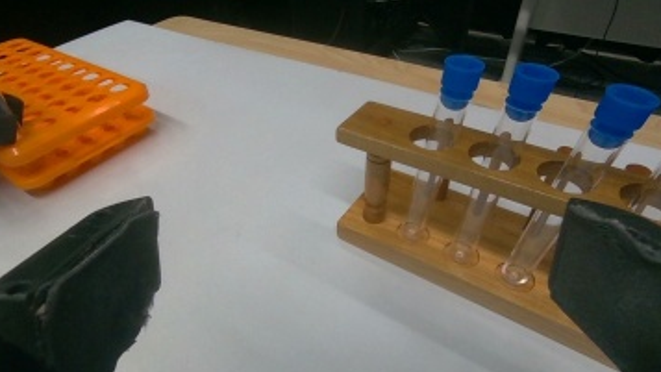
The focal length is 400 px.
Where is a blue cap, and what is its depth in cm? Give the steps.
Location: (628, 104)
Edges: (602, 99), (636, 128)
Size in the image = sqrt((636 - 602)^2 + (128 - 99)^2) = 45 px
True size ≈ 1.5 cm
Depth = focal length * true size / size in the image = 400 * 1.5 / 45 = 13.3 cm
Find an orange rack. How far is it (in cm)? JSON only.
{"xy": [87, 115], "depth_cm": 31.5}
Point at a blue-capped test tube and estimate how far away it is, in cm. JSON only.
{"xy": [534, 78], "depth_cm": 15.5}
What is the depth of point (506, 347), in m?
0.202
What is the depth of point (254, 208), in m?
0.292
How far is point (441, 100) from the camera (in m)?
0.179
